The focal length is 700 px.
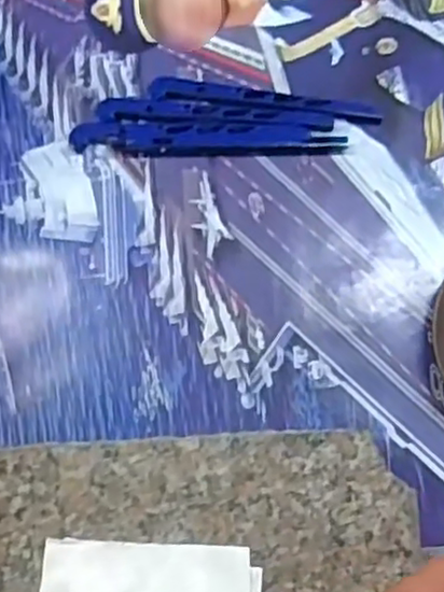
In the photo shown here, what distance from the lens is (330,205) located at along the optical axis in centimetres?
38.0

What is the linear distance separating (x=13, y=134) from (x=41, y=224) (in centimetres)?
5.1

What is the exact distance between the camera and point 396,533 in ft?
1.006

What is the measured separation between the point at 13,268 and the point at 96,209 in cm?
5.2

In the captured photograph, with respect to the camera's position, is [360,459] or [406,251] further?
[406,251]

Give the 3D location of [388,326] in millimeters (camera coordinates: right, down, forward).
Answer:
(86, 16, 358)

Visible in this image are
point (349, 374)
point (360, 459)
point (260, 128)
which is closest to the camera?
point (360, 459)

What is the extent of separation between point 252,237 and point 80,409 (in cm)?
12.5

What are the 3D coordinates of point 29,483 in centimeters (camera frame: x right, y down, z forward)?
(-8.8, 8.8, 32.8)

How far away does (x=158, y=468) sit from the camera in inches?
12.77

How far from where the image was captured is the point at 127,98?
403mm

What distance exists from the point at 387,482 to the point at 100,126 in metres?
0.234

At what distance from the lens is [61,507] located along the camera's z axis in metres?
0.323

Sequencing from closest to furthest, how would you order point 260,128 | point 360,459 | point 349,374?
1. point 360,459
2. point 349,374
3. point 260,128

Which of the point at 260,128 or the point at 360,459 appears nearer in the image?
the point at 360,459

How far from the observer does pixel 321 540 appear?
309 mm

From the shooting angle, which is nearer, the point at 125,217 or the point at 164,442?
the point at 164,442

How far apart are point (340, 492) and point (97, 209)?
0.631 feet

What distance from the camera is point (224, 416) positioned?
1.158 ft

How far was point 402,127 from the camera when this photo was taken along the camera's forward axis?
1.274 ft

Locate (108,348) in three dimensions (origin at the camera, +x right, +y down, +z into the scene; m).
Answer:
(-0.056, 0.028, 0.368)

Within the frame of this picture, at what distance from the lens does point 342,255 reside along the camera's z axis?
371mm

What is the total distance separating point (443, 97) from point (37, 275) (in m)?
0.234
